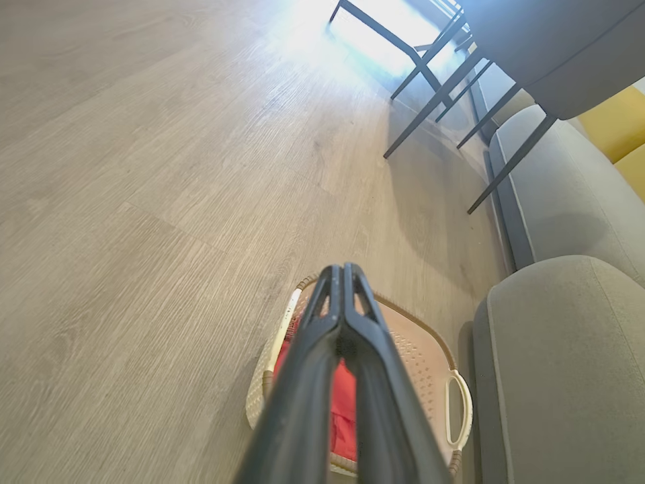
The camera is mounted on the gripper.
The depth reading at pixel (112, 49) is 75 cm.
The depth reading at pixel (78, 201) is 54 cm.
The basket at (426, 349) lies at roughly 54 cm from the camera.
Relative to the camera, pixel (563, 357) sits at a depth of 52 cm.
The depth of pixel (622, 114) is 169 cm.
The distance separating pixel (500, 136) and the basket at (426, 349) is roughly 143 cm.
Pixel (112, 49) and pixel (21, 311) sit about 63 cm from each other.
